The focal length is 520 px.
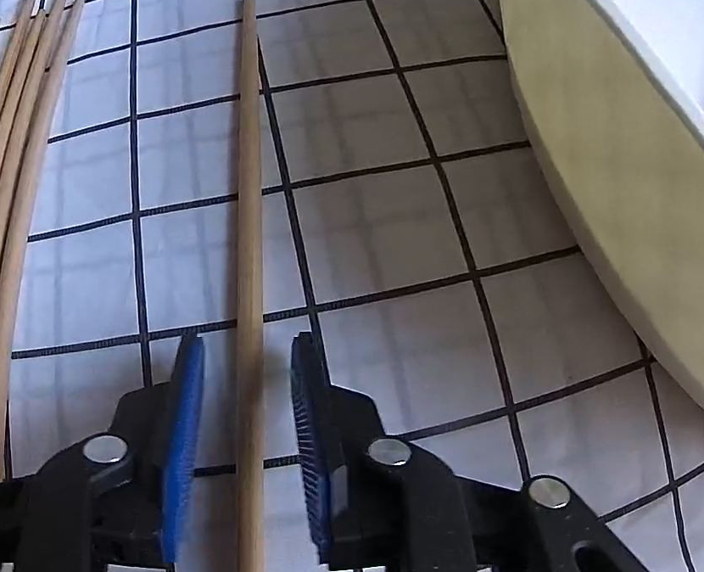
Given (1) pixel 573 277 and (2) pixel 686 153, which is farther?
(1) pixel 573 277

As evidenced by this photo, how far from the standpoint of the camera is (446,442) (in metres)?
0.132

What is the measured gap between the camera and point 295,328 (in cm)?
14.1

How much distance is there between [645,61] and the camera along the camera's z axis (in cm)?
7.4

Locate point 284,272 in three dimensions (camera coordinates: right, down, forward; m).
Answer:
(-0.019, -0.004, 0.146)

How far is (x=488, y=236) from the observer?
15.2 cm

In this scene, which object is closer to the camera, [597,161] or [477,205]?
[597,161]

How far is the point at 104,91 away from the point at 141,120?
24 millimetres

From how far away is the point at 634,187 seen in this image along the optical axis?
0.097 metres

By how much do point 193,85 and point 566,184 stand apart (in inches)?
5.01

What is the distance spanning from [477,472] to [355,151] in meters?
0.101

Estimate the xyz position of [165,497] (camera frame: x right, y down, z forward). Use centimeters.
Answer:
(-2.7, 3.4, 7.3)

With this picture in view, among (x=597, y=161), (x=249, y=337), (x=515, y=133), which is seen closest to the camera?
(x=597, y=161)

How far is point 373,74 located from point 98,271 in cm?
11.4

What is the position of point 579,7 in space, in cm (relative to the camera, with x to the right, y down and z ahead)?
(4.8, -5.2, 8.5)

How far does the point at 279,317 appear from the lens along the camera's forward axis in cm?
14.2

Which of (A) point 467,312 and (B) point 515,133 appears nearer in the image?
(A) point 467,312

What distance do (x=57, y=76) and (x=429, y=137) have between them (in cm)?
14.1

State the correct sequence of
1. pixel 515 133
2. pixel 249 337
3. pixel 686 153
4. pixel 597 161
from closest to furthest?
pixel 686 153 → pixel 597 161 → pixel 249 337 → pixel 515 133

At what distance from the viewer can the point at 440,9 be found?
184 millimetres

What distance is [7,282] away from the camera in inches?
5.37

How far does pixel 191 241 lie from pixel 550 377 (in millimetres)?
111

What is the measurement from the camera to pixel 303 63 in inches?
6.78
